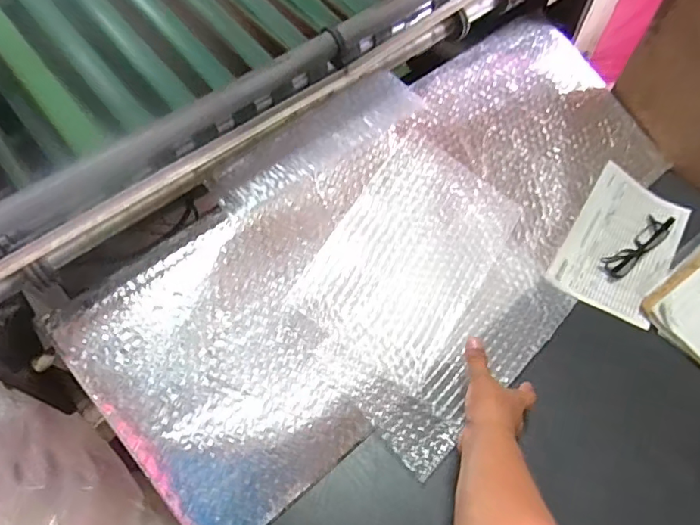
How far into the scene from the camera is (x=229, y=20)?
0.729 m

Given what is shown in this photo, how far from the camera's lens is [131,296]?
555mm

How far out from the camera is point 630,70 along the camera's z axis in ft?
2.435

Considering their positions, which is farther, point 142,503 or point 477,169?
point 142,503

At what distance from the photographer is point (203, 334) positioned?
56.5cm

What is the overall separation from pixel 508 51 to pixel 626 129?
0.214 metres

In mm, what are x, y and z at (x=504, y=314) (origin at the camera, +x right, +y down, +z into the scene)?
(193, 65, 631)

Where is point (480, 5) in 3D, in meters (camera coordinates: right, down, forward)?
(0.169, -0.333, 0.655)

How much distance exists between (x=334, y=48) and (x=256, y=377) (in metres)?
0.370

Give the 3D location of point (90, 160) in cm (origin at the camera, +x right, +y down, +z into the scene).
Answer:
(-23.6, -9.2, 45.9)

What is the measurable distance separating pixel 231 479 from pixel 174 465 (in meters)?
0.061

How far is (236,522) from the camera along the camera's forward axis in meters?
0.532

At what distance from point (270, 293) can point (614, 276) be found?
45.5 centimetres

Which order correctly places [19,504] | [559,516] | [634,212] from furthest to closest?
1. [634,212]
2. [19,504]
3. [559,516]

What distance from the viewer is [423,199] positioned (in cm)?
66.0

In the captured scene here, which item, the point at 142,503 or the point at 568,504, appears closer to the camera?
the point at 568,504

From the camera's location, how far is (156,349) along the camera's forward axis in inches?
21.59

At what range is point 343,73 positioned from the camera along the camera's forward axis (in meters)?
0.562

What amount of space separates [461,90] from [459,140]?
0.076 meters

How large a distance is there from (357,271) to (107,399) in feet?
1.014

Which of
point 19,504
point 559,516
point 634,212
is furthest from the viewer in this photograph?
point 634,212

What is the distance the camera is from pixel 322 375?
0.584 metres

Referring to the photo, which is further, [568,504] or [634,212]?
[634,212]
